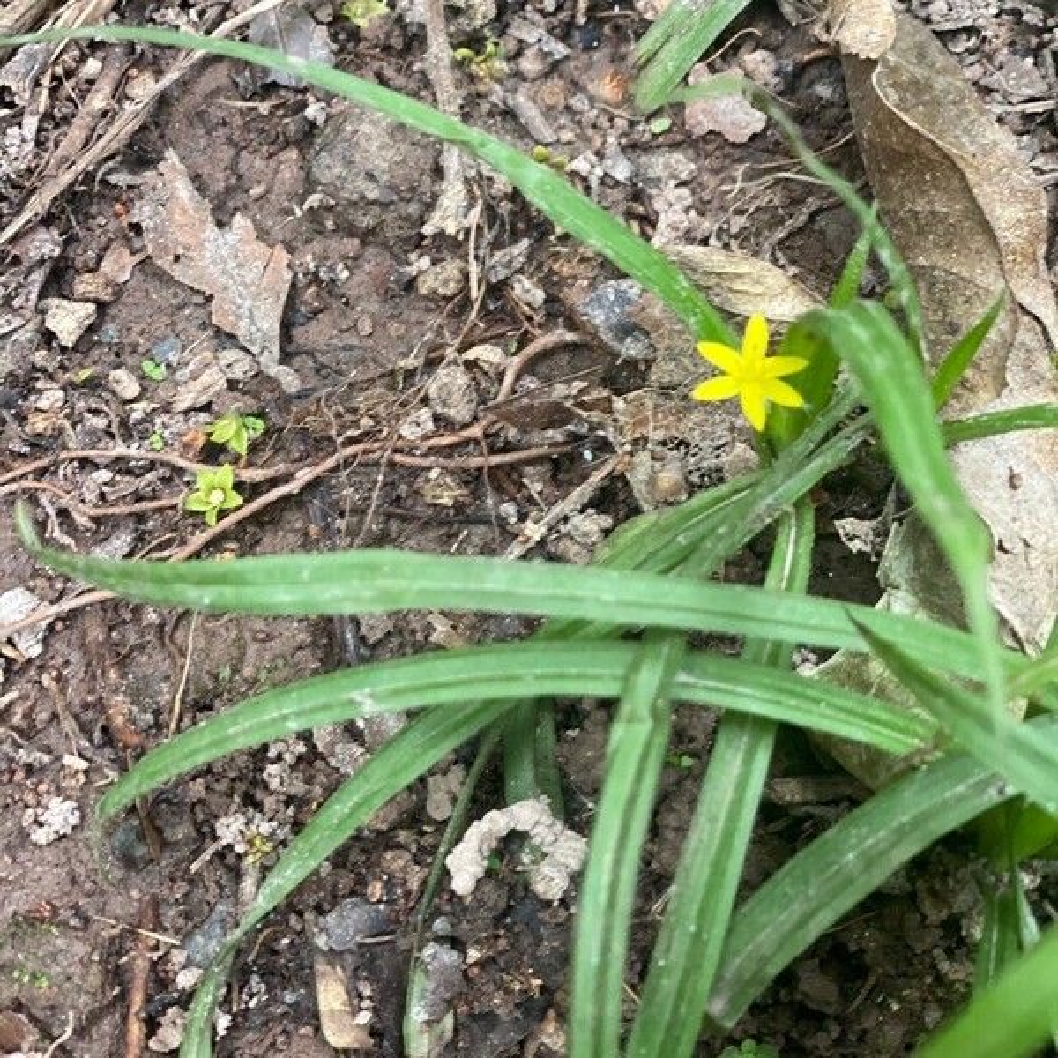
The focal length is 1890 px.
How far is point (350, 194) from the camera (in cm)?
36.5
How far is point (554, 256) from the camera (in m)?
0.36
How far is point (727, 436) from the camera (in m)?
0.34
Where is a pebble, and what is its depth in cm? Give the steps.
Position in the image: (618, 320)
Endpoints: (600, 284), (637, 358)
Apparent span = √((637 - 600)² + (358 - 284)²) = 83 px
Physical span ≈ 1.5 cm
Distance = focal length × physical span / apparent span = 1890 × 1.5 / 83 = 34.2 cm
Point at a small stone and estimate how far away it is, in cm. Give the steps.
Position in the image: (722, 113)
Endpoints: (692, 101), (759, 131)
Apparent span = √((759 - 692)² + (131 - 101)²) = 73 px
Physical span ≈ 1.4 cm
Distance = focal length × physical span / apparent span = 1890 × 1.4 / 73 = 36.2 cm
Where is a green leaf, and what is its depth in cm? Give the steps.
Position in the image: (503, 596)
Endpoints: (23, 540), (1025, 660)
Apparent span = √((1025 - 23)² + (660 - 540)²) = 1009 px
Physical span ≈ 14.8 cm
Distance = focal length × physical span / apparent span = 1890 × 14.8 / 1009 = 27.7 cm
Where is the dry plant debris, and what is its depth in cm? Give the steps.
Position in the image: (219, 263)
Endpoints: (154, 178), (297, 387)
Apparent span = √((297 - 154)² + (387 - 178)²) = 253 px
Physical span ≈ 4.9 cm
Distance = focal length × physical span / apparent span = 1890 × 4.9 / 253 = 36.6 cm
